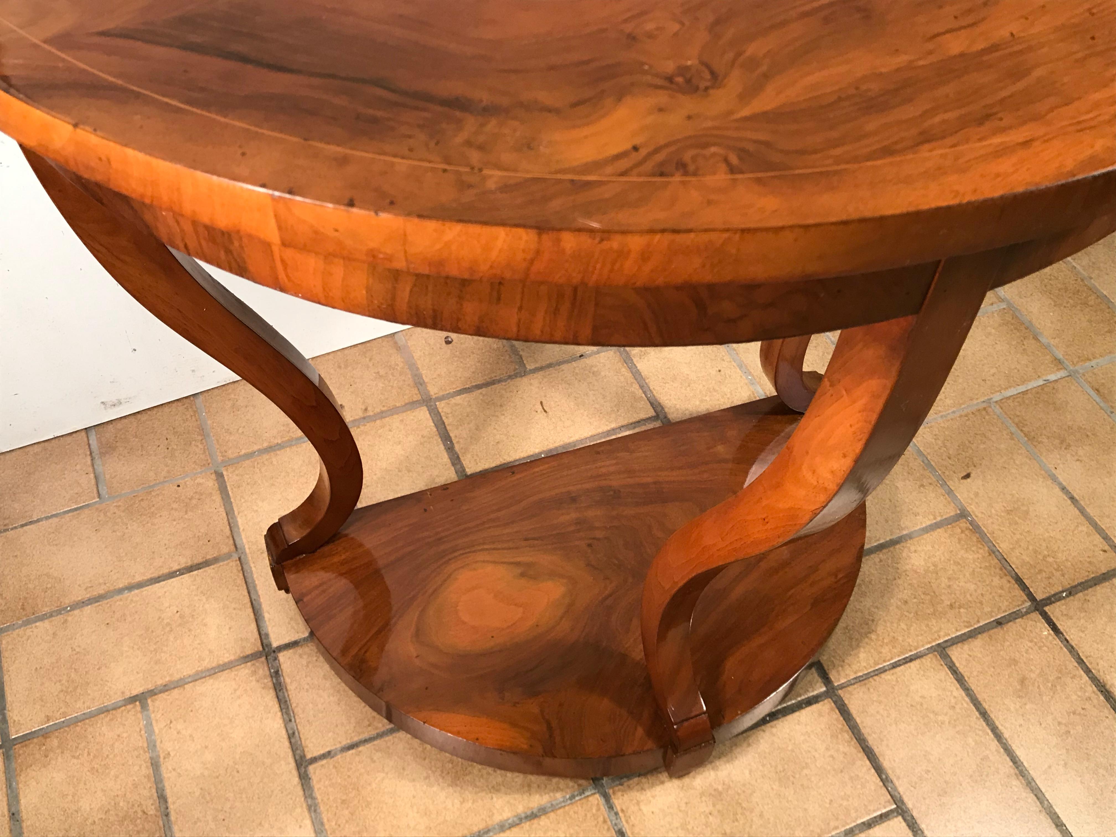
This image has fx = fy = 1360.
The square floor tile at (544,410) sits 148 centimetres from the camera.
The range from the camera to the oval base platform is 124 centimetres.
Relative to the scroll-shaped leg at (807,480), pixel (626,494) is further back by 40 centimetres.
The vector from the square floor tile at (544,410) to the oval base platform at (564,599) has a length of 29 centimetres.
Out of pixel (884,201) and the beige tile at (294,481), the one further from the camera is the beige tile at (294,481).
